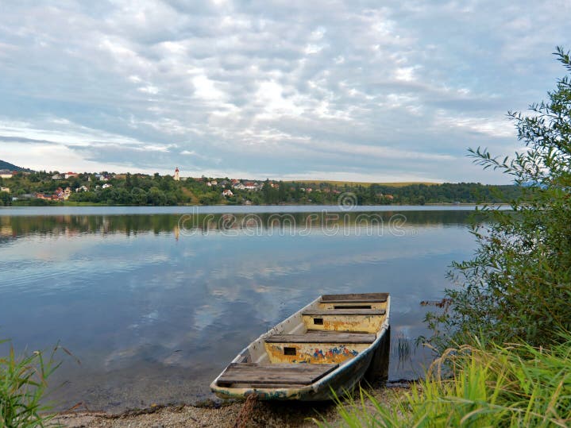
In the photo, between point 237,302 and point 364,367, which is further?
point 237,302

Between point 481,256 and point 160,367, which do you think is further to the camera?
point 160,367

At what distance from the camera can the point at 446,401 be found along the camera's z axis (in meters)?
2.69

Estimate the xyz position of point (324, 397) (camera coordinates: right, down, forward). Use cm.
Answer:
(78, 365, 762)

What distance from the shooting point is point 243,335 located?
15.3 metres

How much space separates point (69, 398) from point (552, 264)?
38.0 ft

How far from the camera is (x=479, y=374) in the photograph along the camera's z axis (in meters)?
3.33

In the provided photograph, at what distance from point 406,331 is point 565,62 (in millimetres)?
11995

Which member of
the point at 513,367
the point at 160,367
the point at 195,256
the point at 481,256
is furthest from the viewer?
the point at 195,256

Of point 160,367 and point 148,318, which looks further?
point 148,318

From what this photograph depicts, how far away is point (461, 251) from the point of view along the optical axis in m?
41.6

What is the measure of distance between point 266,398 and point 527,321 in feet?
15.1

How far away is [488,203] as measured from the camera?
643 cm

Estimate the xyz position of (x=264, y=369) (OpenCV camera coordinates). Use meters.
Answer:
(-0.44, 3.25, 8.06)

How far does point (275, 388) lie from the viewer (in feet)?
23.5

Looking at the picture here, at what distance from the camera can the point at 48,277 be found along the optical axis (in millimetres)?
27140

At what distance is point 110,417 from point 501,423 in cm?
904

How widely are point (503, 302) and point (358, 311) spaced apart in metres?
7.13

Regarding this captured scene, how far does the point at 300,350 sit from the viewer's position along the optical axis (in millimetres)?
9906

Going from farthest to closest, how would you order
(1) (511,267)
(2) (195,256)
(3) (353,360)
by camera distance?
(2) (195,256) > (3) (353,360) > (1) (511,267)

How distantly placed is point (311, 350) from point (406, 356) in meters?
4.70

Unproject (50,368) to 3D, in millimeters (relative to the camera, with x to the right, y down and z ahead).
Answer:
(-6995, 4593, 11694)

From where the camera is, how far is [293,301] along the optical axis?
2107 centimetres
